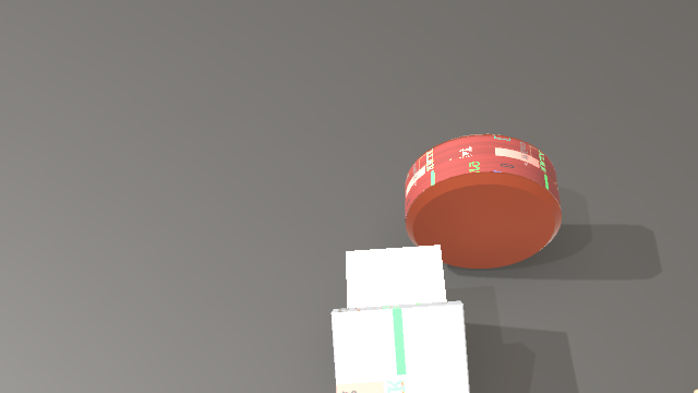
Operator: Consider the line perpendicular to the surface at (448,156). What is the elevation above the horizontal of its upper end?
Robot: 64°.
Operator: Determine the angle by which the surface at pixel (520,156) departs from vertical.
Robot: 62°.
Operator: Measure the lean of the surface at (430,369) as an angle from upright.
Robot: 53°.
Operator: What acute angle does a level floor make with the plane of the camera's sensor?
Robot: 39°.
